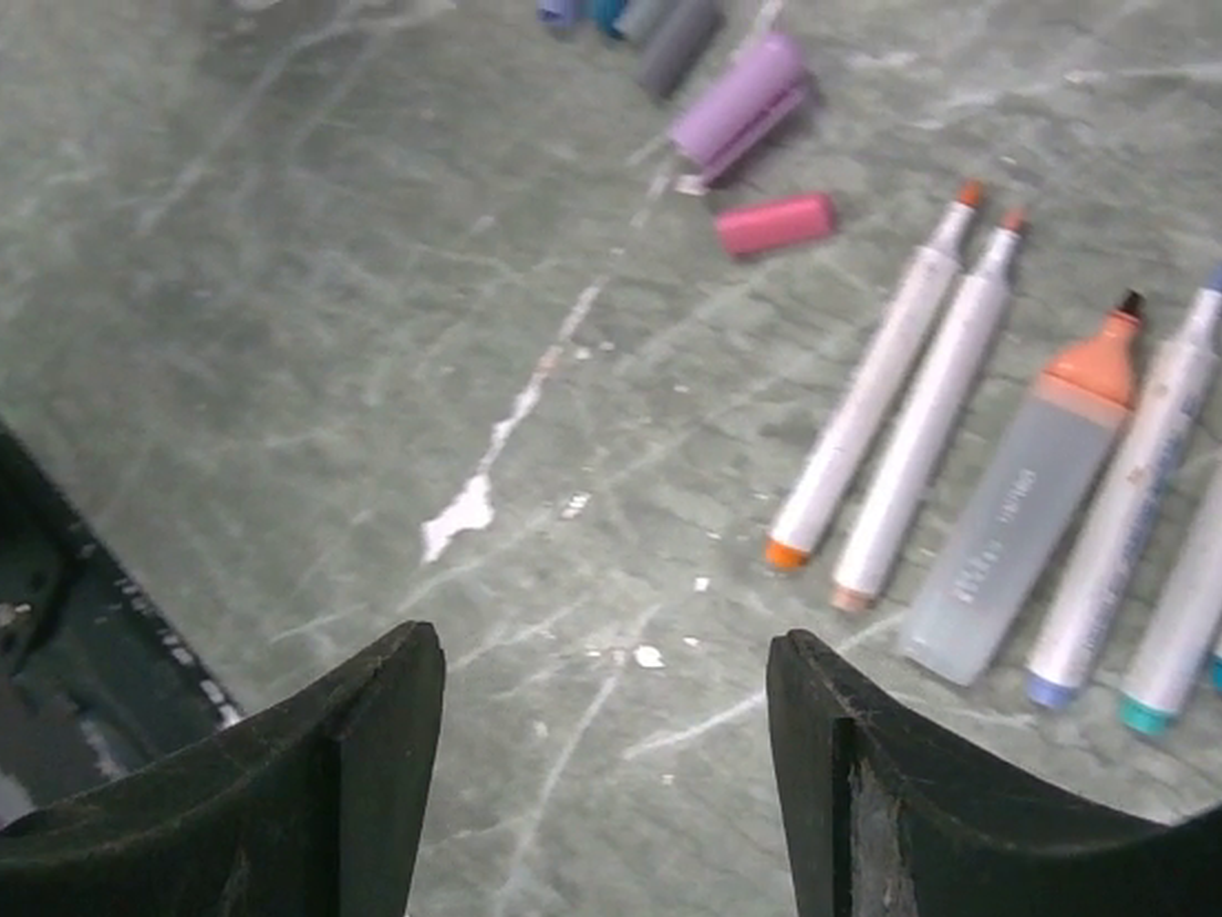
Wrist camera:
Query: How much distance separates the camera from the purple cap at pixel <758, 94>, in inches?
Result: The purple cap at pixel <758, 94> sits about 10 inches away.
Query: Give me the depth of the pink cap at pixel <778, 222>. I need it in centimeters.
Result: It's 26 centimeters away.
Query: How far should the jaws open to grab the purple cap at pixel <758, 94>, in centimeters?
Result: My estimate is 2 centimeters.
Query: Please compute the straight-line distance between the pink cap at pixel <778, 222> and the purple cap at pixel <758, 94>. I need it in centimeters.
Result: approx 3 centimeters
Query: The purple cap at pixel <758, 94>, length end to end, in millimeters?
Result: It measures roughly 39 millimeters.
